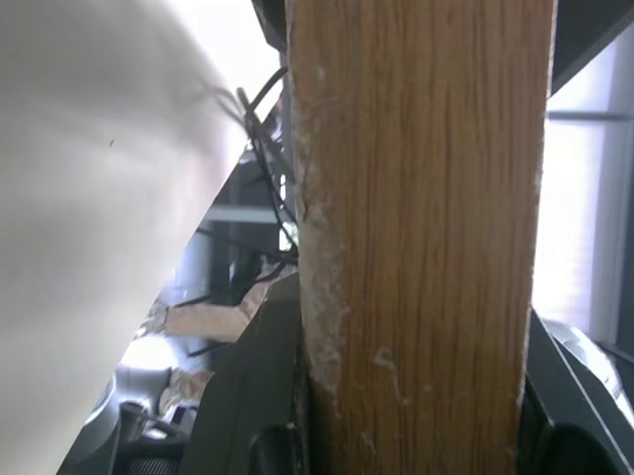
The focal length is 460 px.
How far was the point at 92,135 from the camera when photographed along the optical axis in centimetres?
16.5

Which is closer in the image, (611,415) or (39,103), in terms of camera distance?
(611,415)

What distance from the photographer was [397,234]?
59 mm

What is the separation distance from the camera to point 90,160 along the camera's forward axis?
0.16 m

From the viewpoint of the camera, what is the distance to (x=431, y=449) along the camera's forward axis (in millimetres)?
60

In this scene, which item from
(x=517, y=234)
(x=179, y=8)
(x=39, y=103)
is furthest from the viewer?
(x=179, y=8)

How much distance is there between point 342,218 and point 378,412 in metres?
0.03

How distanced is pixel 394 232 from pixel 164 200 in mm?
185

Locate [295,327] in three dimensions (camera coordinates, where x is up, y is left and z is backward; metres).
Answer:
(-0.014, 0.003, -0.071)

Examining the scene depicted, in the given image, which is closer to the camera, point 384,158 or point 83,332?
point 384,158

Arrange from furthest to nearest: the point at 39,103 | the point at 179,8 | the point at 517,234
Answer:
the point at 179,8, the point at 39,103, the point at 517,234

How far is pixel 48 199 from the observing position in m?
0.14

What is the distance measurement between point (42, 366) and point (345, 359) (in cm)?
12.6

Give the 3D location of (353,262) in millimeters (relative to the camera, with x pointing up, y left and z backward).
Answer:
(-3, -5, -60)

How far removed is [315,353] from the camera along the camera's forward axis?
0.06 meters

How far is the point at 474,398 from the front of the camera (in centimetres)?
6.0

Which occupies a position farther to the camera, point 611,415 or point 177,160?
point 177,160

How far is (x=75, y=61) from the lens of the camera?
153 millimetres

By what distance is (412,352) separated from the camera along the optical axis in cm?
6.0

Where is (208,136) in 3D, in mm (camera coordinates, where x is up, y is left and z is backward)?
(61, 66, -284)

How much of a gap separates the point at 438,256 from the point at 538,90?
0.03 meters

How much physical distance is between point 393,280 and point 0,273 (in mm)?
119
